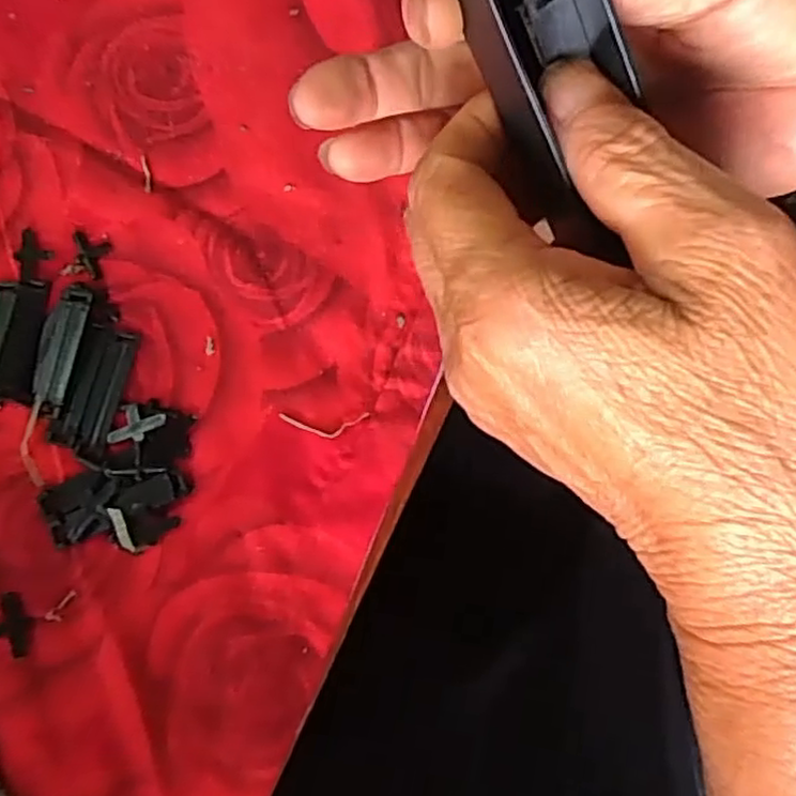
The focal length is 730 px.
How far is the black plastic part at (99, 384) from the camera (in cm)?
25.8
